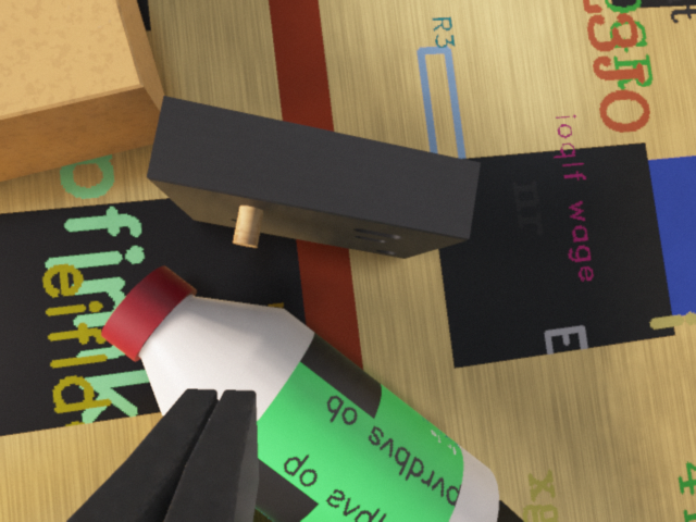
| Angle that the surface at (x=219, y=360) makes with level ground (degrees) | 32 |
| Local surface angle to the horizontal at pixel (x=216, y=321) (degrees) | 48 |
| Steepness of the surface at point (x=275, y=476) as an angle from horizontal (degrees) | 22 |
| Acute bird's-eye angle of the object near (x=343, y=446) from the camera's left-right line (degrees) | 38 |
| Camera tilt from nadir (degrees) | 9 |
